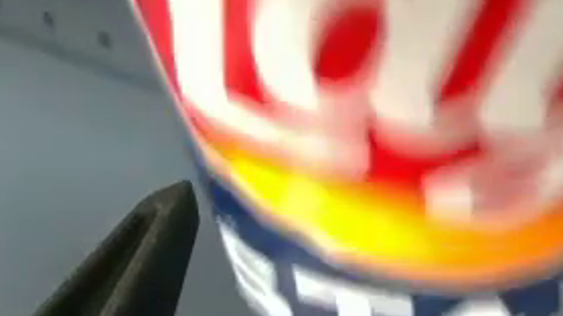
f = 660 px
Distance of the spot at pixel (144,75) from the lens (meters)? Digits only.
0.263
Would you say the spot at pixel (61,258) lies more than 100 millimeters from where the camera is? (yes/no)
yes
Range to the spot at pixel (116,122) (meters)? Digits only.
0.276
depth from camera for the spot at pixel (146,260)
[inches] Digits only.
3.9
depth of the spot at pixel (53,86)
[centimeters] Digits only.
28.5
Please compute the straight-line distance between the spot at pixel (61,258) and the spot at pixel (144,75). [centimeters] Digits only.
7.2
